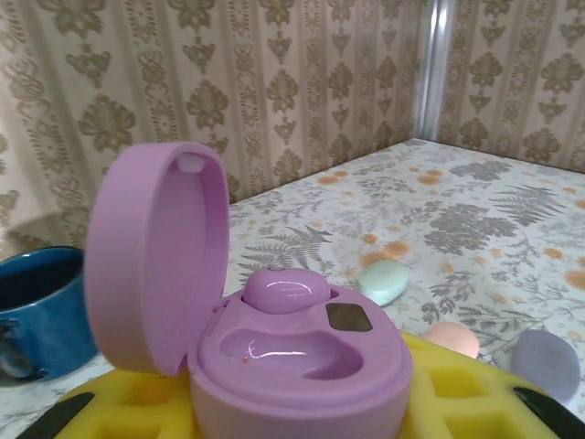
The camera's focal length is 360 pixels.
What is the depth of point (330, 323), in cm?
7.0
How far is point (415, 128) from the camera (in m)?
0.893
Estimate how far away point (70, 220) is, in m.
0.460
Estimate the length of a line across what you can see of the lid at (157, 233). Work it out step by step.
Physical size ≈ 3.6 cm
Edges: (149, 371), (163, 144)
Apparent size = sqrt((163 - 149)^2 + (371 - 144)^2) = 227 px
